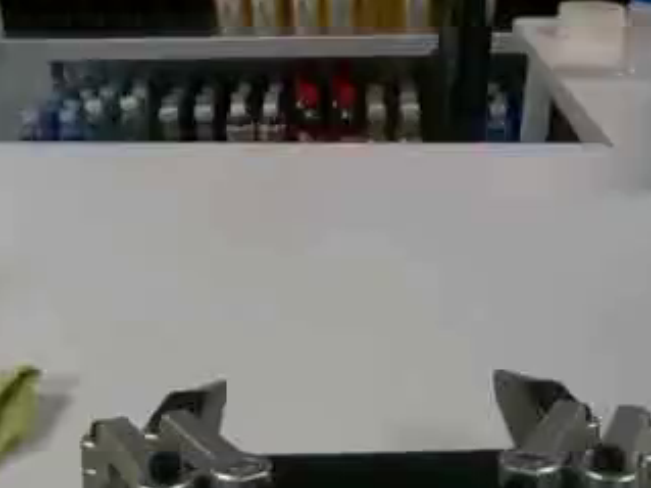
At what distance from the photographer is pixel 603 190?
0.56 meters

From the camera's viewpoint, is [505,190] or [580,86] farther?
[580,86]

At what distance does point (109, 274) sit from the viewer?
47.1 cm

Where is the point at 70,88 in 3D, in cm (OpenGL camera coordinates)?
(-58.2, 35.4, -156.8)

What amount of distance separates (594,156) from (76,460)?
51.5 centimetres

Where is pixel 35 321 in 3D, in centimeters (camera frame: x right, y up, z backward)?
(-18.0, -4.8, -42.6)

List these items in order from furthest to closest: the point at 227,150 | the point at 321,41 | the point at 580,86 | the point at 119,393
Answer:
1. the point at 321,41
2. the point at 580,86
3. the point at 227,150
4. the point at 119,393

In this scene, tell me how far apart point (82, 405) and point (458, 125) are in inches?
41.46

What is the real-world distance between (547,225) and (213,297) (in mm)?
259

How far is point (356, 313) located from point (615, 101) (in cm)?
51.1

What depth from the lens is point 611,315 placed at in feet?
1.36

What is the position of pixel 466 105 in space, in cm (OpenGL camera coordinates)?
(26.5, 25.9, -126.3)

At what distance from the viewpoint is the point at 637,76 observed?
2.775 ft

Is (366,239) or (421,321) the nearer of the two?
(421,321)

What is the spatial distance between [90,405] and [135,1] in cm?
112.9

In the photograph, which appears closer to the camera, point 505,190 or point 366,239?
point 366,239

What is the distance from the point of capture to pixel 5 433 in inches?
13.36

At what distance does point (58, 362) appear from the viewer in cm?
39.1

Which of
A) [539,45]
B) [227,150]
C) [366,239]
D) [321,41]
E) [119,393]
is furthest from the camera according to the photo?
[321,41]

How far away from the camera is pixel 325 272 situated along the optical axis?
0.47 m

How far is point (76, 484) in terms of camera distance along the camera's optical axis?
1.028 ft

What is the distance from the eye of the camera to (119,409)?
0.35 meters
